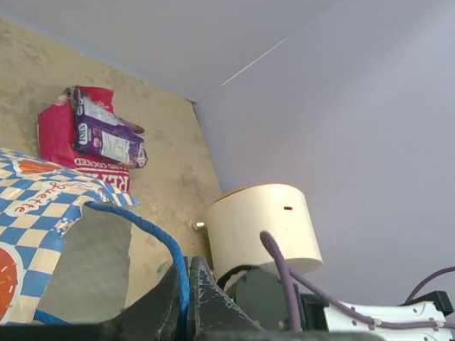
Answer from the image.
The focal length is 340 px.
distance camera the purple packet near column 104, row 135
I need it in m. Estimated at 0.608 m.
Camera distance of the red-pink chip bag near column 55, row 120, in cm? The camera is 55.6 cm from the red-pink chip bag near column 55, row 120.
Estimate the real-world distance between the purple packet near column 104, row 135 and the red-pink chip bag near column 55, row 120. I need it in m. I'd say 0.085 m.
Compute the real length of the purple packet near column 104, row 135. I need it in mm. around 151 mm
